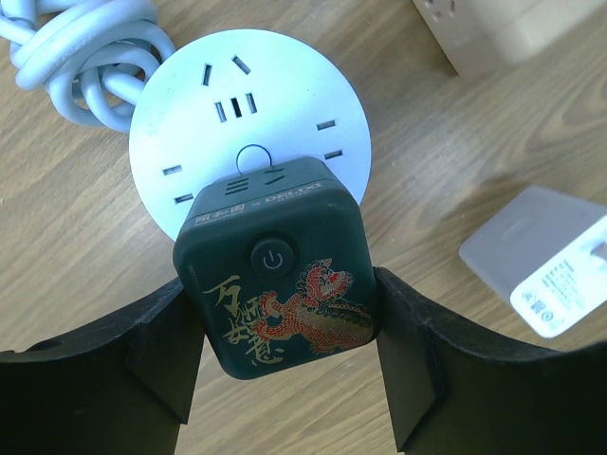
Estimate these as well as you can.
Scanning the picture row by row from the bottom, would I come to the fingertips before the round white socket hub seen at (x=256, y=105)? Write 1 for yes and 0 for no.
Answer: 1.
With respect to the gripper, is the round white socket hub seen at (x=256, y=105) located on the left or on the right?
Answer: Left, that's it.
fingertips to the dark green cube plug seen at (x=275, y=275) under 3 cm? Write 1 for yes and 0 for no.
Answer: 0
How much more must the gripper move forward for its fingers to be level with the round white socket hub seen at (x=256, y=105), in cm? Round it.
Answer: About 5 cm.
